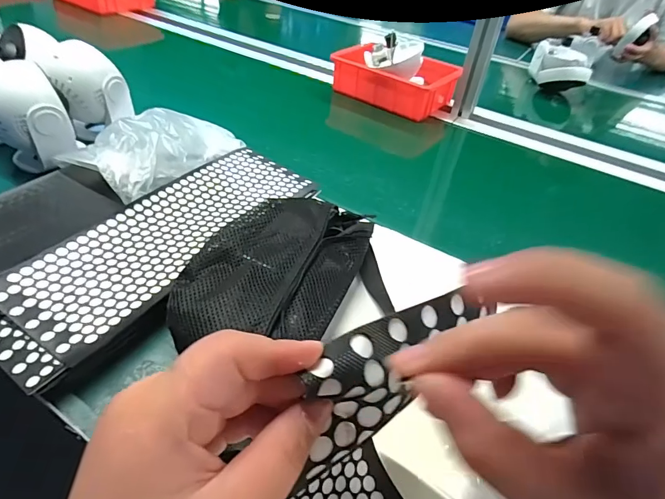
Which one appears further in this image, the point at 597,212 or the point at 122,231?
the point at 597,212

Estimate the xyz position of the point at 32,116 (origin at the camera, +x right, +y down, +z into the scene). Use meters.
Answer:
(-0.379, -0.168, 0.516)

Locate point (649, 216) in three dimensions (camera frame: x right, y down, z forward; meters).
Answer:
(0.844, -0.087, 1.089)

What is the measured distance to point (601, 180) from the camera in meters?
1.23

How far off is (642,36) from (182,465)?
1475 mm

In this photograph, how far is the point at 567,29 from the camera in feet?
4.00

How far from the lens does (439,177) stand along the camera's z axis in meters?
0.97

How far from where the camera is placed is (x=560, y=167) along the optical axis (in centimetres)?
134.8

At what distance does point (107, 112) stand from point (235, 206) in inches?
11.29

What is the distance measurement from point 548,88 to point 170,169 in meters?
0.95

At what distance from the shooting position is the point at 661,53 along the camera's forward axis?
3.960ft

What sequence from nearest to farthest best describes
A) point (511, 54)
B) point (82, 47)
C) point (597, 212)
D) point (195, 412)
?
point (195, 412) → point (82, 47) → point (597, 212) → point (511, 54)

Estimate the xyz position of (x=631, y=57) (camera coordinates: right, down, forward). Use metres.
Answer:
(0.844, -0.542, 1.156)

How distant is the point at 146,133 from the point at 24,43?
29.8cm

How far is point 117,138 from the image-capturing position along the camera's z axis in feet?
1.71

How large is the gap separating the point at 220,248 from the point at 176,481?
0.32 m

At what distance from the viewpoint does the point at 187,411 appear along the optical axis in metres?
0.13

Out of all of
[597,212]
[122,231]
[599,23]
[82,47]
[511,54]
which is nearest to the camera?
[122,231]

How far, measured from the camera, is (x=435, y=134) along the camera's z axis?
0.94 meters

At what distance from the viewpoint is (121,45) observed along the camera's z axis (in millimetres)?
1333

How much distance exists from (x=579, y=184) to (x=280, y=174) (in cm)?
111.4

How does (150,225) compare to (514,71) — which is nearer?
(150,225)

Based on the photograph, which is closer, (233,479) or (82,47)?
(233,479)
